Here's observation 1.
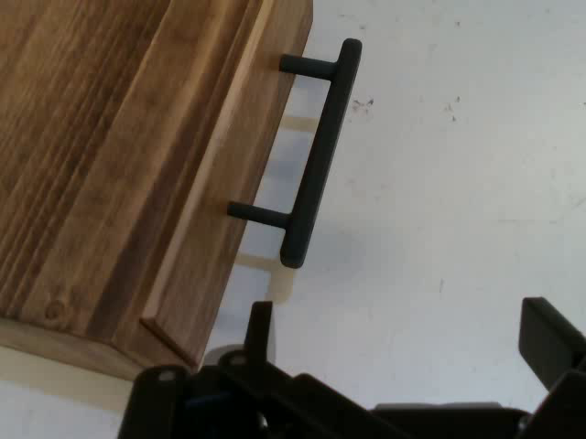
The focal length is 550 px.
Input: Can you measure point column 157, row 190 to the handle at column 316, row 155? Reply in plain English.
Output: Roughly 0.124 m in a straight line.
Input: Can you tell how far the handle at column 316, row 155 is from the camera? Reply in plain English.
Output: Around 0.374 m.
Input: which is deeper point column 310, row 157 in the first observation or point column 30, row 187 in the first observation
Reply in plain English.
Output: Farther: point column 310, row 157 in the first observation
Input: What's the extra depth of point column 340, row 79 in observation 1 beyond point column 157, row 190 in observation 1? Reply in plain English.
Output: Point column 340, row 79 in observation 1 is farther by 0.109 m.
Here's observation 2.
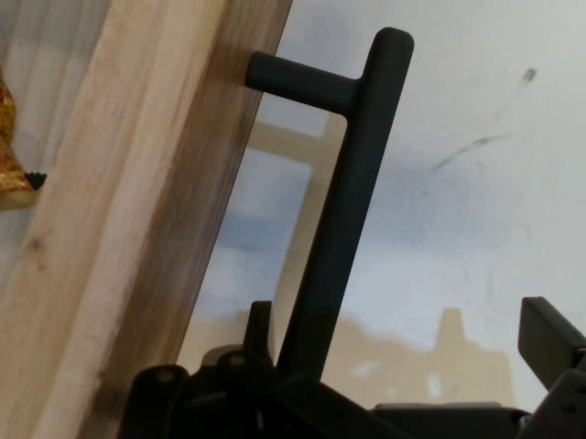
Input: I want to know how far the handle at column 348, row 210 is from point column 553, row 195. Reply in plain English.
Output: 0.138 m
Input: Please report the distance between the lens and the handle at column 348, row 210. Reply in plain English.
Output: Estimated at 0.174 m.
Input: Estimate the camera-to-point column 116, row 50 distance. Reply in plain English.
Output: Maybe 0.116 m.
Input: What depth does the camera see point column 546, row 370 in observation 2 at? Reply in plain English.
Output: Estimated at 0.152 m.
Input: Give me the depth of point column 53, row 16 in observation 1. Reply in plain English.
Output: Somewhere near 0.348 m.
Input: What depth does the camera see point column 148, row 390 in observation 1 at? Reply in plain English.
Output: 0.116 m from the camera.
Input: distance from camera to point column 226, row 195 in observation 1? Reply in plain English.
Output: 0.353 m.
